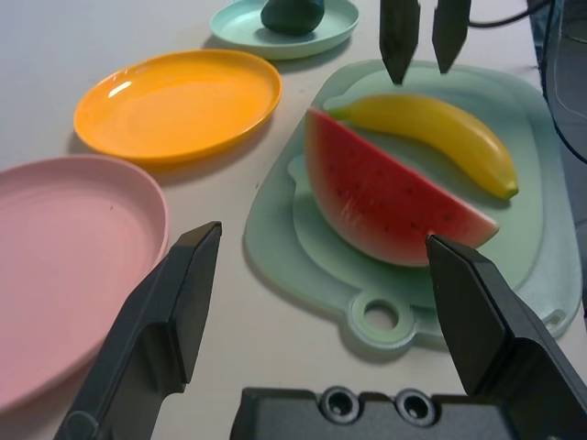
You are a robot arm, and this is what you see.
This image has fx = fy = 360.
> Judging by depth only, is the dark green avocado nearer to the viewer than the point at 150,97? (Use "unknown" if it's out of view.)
No
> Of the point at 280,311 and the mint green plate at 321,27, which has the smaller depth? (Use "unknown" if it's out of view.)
The point at 280,311 is closer to the camera.
